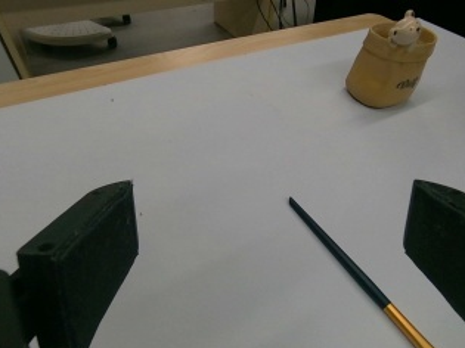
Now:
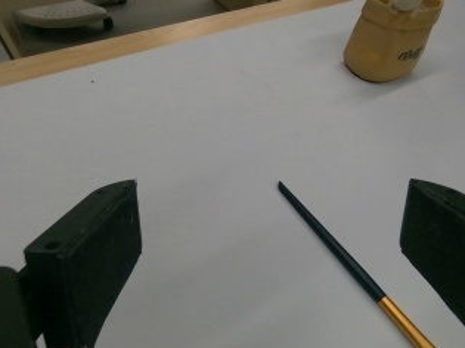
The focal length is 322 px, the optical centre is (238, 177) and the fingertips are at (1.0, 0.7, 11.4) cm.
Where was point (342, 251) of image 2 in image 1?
[348, 260]
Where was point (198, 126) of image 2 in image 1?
[209, 142]
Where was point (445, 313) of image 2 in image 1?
[450, 319]
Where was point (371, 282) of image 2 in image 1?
[376, 289]
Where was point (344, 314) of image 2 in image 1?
[352, 320]
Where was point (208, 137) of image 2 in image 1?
[218, 153]
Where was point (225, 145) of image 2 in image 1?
[233, 160]
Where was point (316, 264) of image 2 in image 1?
[324, 272]
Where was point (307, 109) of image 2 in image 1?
[313, 131]
